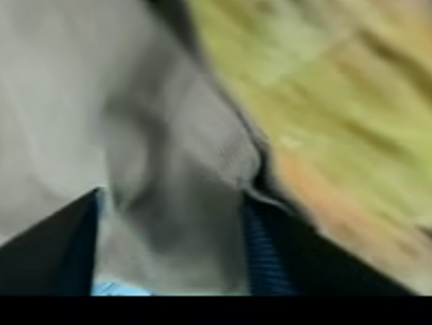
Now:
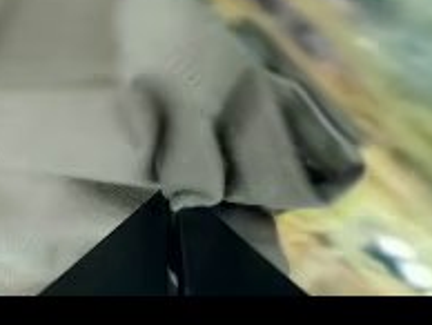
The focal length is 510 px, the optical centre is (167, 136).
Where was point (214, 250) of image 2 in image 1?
on the gripper
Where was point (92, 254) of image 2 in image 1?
on the gripper
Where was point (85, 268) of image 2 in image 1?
on the gripper
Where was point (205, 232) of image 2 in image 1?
on the gripper
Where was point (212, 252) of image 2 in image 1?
on the gripper
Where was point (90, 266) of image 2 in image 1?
on the gripper
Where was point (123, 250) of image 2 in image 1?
on the gripper
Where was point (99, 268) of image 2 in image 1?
on the gripper
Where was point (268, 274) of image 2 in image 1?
on the gripper
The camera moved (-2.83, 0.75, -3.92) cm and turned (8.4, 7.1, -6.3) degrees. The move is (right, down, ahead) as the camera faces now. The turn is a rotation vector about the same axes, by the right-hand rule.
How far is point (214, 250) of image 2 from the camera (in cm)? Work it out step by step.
Match in image 1: it moves with the camera, so can't triangulate
Estimated depth ≈ 14.4 cm
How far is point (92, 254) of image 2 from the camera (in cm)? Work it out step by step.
Match in image 1: it moves with the camera, so can't triangulate
Estimated depth ≈ 13.8 cm
